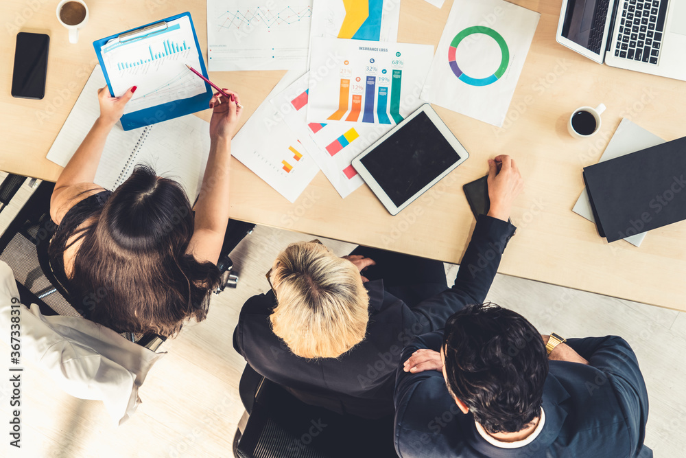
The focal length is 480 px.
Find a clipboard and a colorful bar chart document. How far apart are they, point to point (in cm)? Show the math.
Clipboard: at (165, 107), depth ≈ 112.2 cm
Colorful bar chart document: at (327, 136), depth ≈ 111.9 cm
Offset across the image ≈ 38.2 cm
Depth offset = 112.2 - 111.9 = 0.3 cm
Total distance = √(offset across the image² + depth offset²) = √(38.2² + 0.3²) = 38.2 cm
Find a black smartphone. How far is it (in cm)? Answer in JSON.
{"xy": [30, 66], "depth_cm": 114.3}
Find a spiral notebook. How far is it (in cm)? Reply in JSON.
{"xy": [136, 145], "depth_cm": 113.9}
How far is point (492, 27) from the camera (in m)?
1.115
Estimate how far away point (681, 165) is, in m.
1.074
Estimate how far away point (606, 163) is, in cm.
108.4
